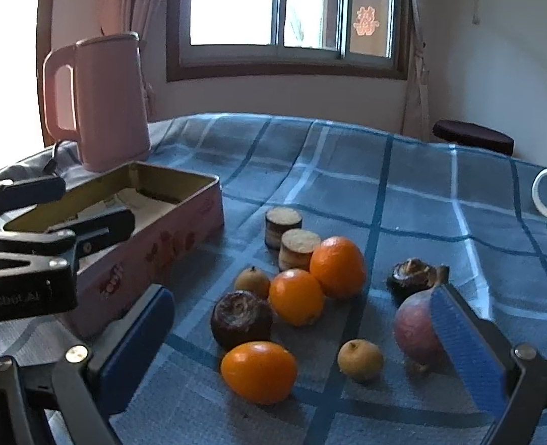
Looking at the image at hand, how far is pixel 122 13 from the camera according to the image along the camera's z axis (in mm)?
815

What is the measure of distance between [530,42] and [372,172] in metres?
2.348

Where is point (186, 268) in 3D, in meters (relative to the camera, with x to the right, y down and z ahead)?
(-0.075, 0.040, 0.257)

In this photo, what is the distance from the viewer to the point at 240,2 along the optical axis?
1.236 metres

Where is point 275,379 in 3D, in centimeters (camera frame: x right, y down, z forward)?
(-0.1, 7.8, 14.0)

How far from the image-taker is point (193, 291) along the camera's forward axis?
23.1cm

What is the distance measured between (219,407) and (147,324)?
9.0cm

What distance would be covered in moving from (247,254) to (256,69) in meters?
1.321

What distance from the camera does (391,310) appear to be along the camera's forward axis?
21.3 cm

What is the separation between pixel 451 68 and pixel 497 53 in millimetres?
449

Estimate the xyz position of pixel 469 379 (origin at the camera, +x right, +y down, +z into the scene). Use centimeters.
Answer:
(5.8, 5.0, 7.2)

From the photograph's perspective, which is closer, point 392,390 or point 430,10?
point 392,390

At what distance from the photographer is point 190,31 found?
3.729ft

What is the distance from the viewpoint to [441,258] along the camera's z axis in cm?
26.3

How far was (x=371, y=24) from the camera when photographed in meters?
1.855

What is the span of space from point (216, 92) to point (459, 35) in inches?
81.42

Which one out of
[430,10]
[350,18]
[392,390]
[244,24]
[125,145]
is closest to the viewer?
[392,390]

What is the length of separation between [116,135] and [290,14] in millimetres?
1445

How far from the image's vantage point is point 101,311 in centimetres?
19.1

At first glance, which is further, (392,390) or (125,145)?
(125,145)

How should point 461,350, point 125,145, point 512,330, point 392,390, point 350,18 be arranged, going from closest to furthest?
point 461,350, point 392,390, point 512,330, point 125,145, point 350,18

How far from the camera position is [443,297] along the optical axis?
9.8 centimetres
